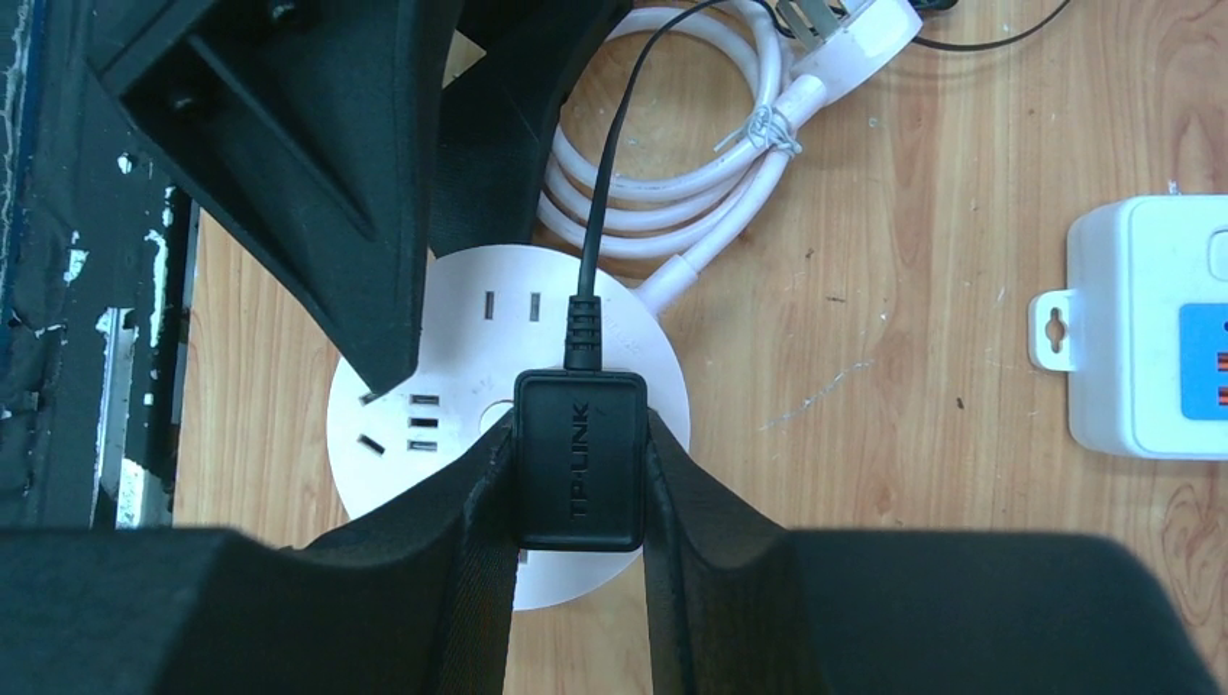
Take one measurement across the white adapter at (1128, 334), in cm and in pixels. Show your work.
Real span ≈ 7.7 cm
Edges: (1128, 200), (1128, 456)
Span in pixels = 456 - 200 = 256 px
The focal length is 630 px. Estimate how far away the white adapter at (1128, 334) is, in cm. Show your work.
Distance from the camera = focal length · real span / span in pixels = 630 · 7.7 / 256 = 18.9 cm
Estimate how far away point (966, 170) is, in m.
0.217
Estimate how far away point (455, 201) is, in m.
0.205
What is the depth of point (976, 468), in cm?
21.3
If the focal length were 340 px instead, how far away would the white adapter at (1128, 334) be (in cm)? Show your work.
Distance from the camera = focal length · real span / span in pixels = 340 · 7.7 / 256 = 10.2 cm
